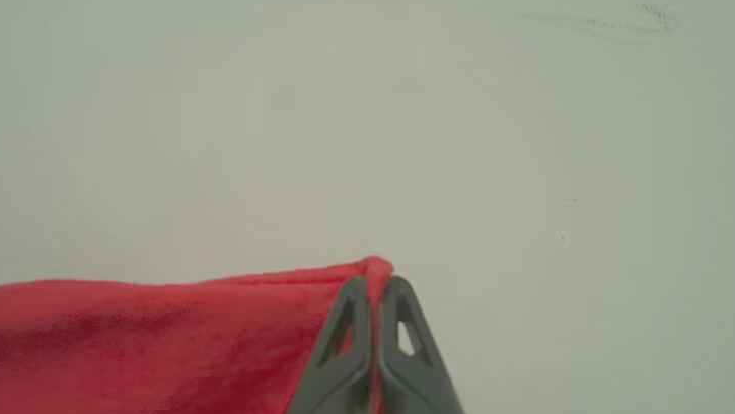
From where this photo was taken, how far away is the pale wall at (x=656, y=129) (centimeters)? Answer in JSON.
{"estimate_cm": 26.6}
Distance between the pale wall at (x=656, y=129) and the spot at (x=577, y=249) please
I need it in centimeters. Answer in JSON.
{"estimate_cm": 7.8}
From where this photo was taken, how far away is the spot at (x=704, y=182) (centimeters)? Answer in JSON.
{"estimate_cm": 26.0}
